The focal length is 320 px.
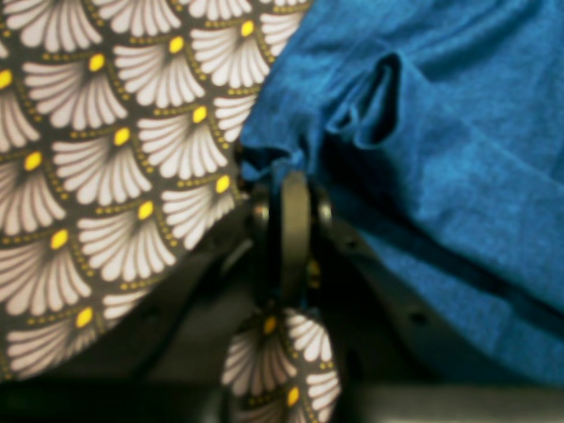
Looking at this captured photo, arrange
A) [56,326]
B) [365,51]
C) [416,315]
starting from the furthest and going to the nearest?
[365,51]
[56,326]
[416,315]

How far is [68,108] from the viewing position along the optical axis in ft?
0.355

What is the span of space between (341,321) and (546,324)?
11.2 centimetres

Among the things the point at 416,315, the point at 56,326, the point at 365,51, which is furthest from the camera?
the point at 365,51

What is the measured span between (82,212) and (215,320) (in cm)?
6.5

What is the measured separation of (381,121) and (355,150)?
17mm

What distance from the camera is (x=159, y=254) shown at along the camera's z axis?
0.110 metres

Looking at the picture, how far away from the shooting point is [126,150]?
0.364 feet

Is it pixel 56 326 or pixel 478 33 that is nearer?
pixel 56 326

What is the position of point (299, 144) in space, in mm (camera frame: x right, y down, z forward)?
(6, -24, 116)

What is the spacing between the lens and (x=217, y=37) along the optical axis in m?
0.121

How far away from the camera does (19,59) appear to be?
106 mm

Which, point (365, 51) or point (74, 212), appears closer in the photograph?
point (74, 212)

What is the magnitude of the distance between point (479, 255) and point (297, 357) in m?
0.080

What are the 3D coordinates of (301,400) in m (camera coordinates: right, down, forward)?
(0.007, 0.069, 0.115)

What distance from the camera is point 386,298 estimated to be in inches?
2.65

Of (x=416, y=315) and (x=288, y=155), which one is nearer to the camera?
(x=416, y=315)

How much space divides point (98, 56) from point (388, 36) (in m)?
0.112

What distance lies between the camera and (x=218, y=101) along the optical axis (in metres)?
0.119

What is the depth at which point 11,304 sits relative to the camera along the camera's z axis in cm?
10.0

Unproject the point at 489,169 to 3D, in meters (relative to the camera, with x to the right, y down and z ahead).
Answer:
(0.084, -0.017, 0.128)

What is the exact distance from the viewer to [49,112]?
0.107 meters
